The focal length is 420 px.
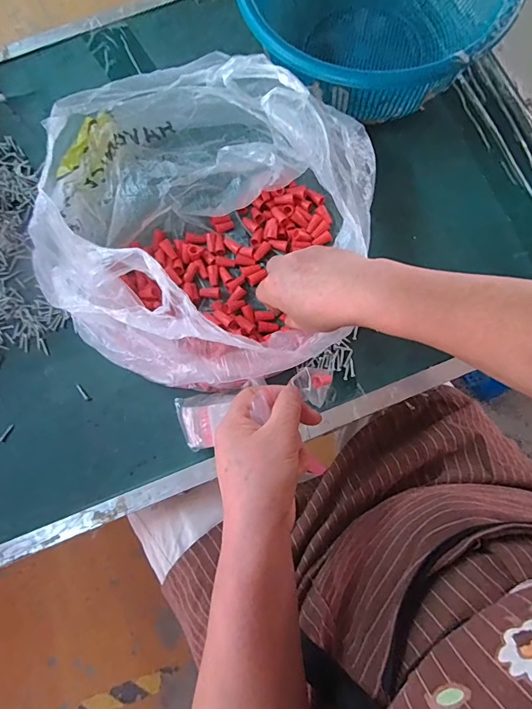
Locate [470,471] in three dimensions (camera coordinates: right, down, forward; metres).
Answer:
(0.212, 0.121, 0.438)

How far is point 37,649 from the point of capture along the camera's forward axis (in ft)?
3.501

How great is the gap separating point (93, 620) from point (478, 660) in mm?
1182

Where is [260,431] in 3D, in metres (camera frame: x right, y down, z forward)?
(-0.004, 0.056, 0.306)

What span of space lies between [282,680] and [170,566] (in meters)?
0.208

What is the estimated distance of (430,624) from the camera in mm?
277

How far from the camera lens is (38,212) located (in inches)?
14.91

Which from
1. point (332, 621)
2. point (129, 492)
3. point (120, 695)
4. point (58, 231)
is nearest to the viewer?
point (332, 621)

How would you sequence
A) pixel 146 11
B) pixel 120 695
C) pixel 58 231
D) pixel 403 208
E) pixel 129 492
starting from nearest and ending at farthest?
pixel 58 231 < pixel 129 492 < pixel 403 208 < pixel 146 11 < pixel 120 695

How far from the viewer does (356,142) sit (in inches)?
16.52

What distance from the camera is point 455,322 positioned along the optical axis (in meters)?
0.293

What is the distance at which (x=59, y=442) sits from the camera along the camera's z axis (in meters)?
0.444

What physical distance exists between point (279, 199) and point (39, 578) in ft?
3.728

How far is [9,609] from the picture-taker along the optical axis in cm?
104.9

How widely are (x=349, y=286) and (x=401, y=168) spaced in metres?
0.249

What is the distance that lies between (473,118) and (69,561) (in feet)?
4.203

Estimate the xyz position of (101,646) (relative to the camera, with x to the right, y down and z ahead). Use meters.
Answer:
(-0.421, 0.750, 1.084)

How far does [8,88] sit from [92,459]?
486 millimetres

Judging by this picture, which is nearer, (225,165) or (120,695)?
(225,165)

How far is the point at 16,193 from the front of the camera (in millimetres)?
499

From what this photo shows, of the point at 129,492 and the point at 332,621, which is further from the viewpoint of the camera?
the point at 129,492

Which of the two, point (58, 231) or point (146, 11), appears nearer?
point (58, 231)

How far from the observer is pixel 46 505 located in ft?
1.410
